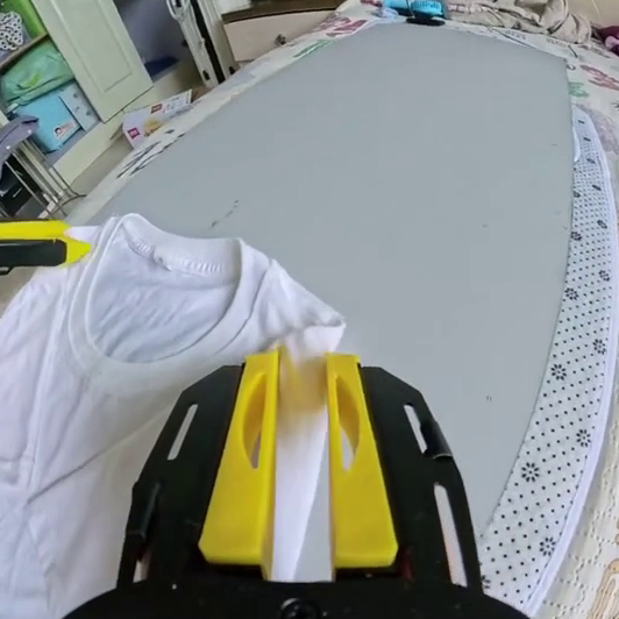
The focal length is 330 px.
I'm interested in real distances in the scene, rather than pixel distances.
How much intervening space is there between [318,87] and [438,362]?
1.779 feet

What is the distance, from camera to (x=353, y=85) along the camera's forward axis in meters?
0.522

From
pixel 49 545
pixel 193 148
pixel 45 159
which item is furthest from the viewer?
pixel 45 159

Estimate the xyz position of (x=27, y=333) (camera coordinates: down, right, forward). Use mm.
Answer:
(14, -353, 323)

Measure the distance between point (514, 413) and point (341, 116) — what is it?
448 mm

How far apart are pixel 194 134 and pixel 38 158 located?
2219 mm

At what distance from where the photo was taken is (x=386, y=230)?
306mm

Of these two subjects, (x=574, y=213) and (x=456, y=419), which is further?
(x=574, y=213)

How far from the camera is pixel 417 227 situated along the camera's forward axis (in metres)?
0.304

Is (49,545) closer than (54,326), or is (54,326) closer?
(49,545)

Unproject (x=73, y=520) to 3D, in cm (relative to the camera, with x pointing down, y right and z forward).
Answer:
(16.8, -20.2, 19.5)

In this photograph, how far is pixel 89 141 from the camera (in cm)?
204.4

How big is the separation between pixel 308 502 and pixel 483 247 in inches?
10.24

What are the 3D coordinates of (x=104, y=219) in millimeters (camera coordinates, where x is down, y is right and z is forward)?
(-143, -298, 427)

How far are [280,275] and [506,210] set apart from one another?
0.241 m

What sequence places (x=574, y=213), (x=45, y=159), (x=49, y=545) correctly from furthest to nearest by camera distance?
1. (x=45, y=159)
2. (x=574, y=213)
3. (x=49, y=545)

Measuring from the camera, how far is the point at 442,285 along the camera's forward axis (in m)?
0.264

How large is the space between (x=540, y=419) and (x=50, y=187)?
2.810m

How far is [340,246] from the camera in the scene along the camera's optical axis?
0.996 ft

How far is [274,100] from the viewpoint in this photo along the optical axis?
1.742ft

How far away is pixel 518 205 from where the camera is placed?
1.003 ft

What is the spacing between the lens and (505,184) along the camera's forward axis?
1.069ft

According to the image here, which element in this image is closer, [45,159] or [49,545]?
[49,545]
